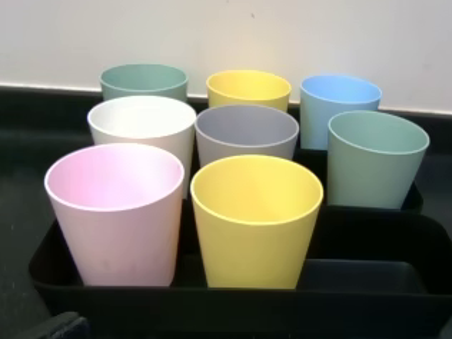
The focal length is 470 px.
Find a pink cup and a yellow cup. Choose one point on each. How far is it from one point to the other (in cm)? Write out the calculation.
Pink cup: pixel (115, 183), depth ≈ 28.9 cm
Yellow cup: pixel (258, 192), depth ≈ 29.6 cm
Offset across the image ≈ 8.9 cm
Depth offset = 29.6 - 28.9 = 0.7 cm
Total distance = √(offset across the image² + depth offset²) = √(8.9² + 0.7²) = 8.9 cm
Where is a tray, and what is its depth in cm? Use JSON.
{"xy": [375, 242], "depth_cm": 34.6}
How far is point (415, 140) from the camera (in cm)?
35.6
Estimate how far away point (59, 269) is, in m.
0.284
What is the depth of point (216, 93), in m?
0.382
